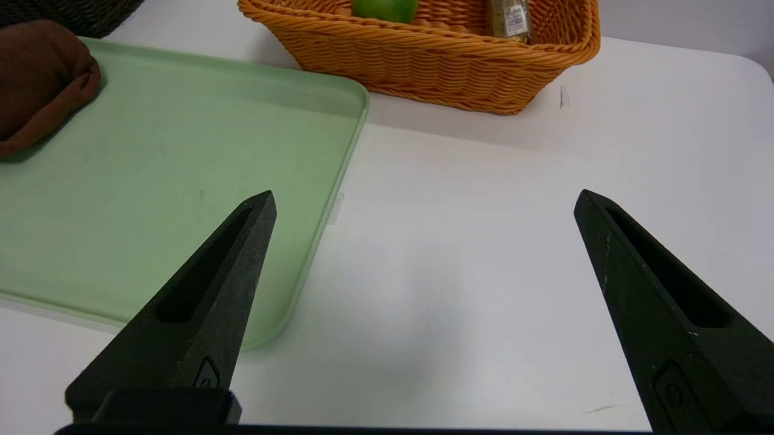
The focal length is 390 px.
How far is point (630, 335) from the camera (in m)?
0.09
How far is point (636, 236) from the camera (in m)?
0.10
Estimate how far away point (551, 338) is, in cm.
25.4
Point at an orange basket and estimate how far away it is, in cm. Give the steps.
Pixel: (436, 73)
Opposite edges: (293, 57), (594, 57)
Size in the image = 594 - 293 = 301 px
Physical size ≈ 25.8 cm
Depth = focal length × physical size / size in the image = 390 × 25.8 / 301 = 33.4 cm
